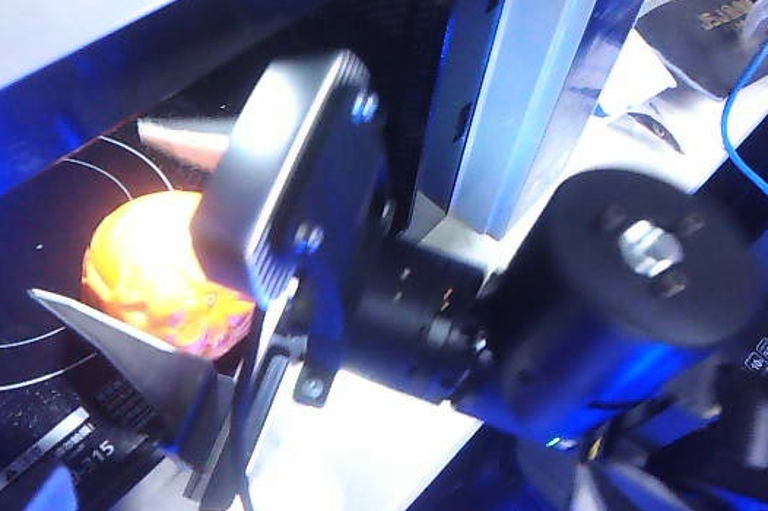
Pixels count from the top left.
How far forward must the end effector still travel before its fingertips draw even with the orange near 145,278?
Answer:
Roughly 12.8 cm
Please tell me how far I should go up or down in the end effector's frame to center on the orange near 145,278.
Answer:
Down by 5.7 cm
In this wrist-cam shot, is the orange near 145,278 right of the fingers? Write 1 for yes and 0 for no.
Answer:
0
